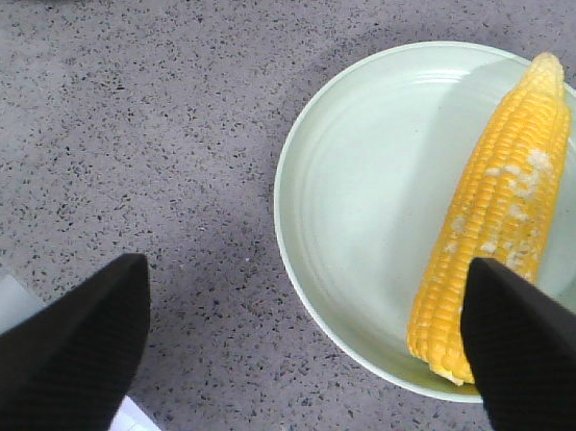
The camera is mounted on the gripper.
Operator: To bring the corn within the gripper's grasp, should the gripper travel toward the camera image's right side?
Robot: Yes.
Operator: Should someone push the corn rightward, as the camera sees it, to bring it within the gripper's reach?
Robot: No.
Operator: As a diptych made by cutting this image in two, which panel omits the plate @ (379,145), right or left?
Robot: Left.
